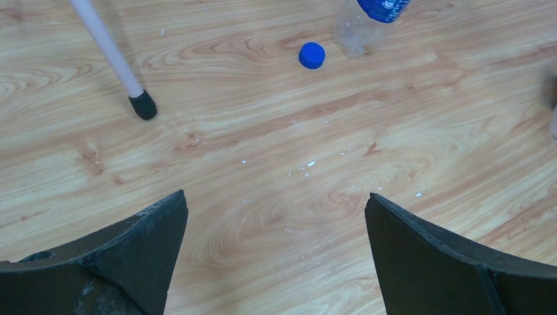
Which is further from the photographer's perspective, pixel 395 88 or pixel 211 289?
pixel 395 88

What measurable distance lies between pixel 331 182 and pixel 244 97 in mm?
130

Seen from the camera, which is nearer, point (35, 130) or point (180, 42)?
point (35, 130)

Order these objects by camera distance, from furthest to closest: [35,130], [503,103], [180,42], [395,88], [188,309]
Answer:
[503,103]
[395,88]
[180,42]
[35,130]
[188,309]

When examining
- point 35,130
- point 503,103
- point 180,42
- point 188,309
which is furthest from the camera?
point 503,103

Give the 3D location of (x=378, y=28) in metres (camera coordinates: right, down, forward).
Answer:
(0.109, -0.141, 0.336)

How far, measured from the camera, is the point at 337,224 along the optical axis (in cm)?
30.5

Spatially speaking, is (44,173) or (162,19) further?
(162,19)

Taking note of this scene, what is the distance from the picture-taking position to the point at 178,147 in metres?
0.300

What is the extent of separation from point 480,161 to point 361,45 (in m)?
0.202

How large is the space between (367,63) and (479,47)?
191 millimetres

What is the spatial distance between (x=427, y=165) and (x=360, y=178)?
0.288ft

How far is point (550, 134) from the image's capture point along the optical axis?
41.0cm

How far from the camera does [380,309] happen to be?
0.285 meters

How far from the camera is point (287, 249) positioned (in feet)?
0.941

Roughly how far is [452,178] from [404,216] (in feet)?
0.933

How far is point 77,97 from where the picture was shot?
0.973ft

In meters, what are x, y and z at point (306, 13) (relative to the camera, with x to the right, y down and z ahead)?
(0.035, -0.183, 0.394)

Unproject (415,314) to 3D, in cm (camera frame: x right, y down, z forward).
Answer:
(4.4, 5.0, 9.6)

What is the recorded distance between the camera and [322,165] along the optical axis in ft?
1.065

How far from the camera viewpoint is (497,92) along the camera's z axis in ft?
1.367

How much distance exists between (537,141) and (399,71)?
0.208 m

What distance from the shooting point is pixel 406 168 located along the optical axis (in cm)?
34.4
